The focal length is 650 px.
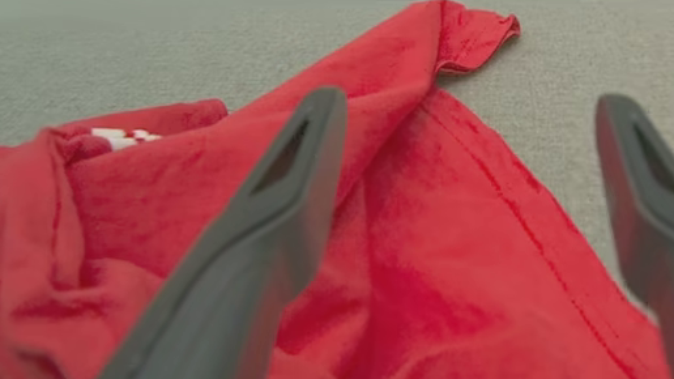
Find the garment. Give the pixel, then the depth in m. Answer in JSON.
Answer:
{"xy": [429, 292], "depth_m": 0.211}

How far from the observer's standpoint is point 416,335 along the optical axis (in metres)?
0.197

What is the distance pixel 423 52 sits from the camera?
0.293 metres

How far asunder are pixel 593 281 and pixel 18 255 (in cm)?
15.8

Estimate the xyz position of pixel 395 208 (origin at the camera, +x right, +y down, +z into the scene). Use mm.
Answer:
(22, 7, 251)

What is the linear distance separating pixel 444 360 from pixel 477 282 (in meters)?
0.036

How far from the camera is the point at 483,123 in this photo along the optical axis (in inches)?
10.97

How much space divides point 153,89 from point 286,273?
29.7 centimetres

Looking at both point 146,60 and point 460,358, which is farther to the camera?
point 146,60

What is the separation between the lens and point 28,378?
0.478ft

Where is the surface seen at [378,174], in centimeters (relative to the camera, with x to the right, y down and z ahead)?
(1.7, -0.6, 26.9)

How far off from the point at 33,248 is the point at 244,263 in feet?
0.250

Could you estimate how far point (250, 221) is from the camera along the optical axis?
84 mm

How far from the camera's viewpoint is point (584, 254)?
215 millimetres

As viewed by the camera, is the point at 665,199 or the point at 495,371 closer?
the point at 665,199

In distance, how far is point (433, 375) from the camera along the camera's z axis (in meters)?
0.181

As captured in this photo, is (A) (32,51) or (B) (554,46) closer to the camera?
(B) (554,46)

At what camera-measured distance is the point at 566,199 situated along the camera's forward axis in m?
0.238
